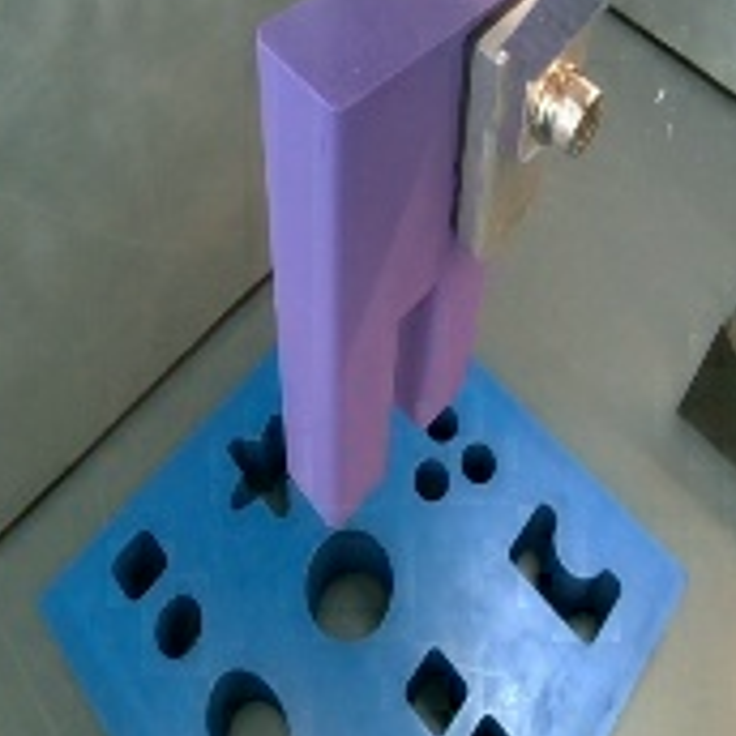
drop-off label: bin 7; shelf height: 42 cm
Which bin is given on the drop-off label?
The drop-off label gives bin 7.
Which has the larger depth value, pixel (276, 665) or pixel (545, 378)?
Pixel (545, 378).
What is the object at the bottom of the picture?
It is a blue board with holes of different shapes cut into it.
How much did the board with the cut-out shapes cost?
The photo doesn't show a price, so I can't tell how much it cost.
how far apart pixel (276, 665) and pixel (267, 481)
Around 0.093 m.
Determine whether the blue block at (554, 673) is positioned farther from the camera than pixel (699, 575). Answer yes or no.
No.
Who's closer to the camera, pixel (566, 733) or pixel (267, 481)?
Pixel (566, 733).
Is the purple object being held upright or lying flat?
The purple object is upright.
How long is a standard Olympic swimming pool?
A standard Olympic swimming pool is 50 metres long.
